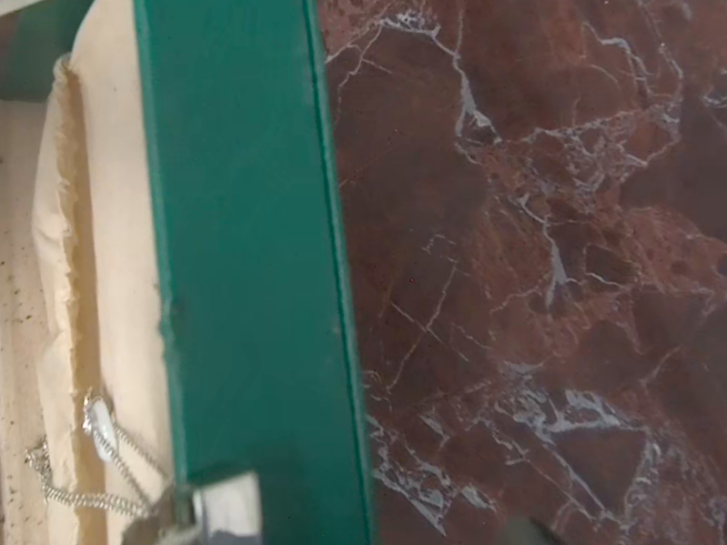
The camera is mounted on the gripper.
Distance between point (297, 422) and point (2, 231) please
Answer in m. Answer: About 0.173m
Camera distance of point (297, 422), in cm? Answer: About 8.4cm
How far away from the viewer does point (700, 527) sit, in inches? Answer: About 13.7in
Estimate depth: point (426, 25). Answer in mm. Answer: About 309mm
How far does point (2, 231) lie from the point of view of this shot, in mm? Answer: About 203mm
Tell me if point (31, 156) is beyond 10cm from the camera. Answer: Yes
